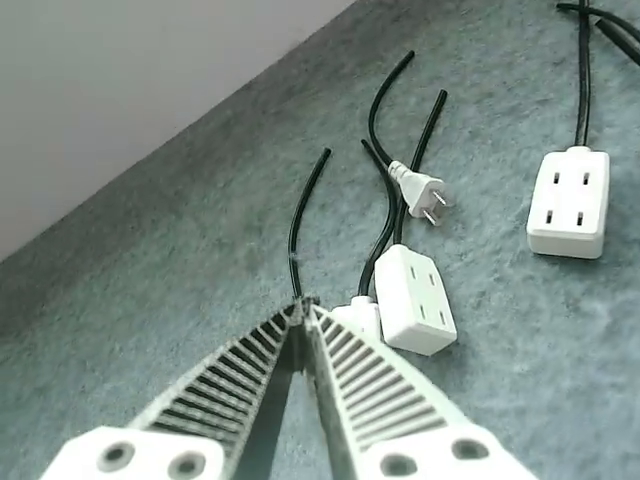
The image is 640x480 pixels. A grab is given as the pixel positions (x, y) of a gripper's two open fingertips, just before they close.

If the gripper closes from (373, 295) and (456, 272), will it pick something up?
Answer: Yes

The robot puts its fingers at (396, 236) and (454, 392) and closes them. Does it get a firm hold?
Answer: Yes

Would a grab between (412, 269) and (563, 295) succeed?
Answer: No

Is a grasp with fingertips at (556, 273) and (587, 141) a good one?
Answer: Yes

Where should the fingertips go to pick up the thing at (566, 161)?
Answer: [[514, 203], [639, 205]]

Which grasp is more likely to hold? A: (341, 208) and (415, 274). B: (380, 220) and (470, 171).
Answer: B

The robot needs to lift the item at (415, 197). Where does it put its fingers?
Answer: [[388, 212], [457, 173]]

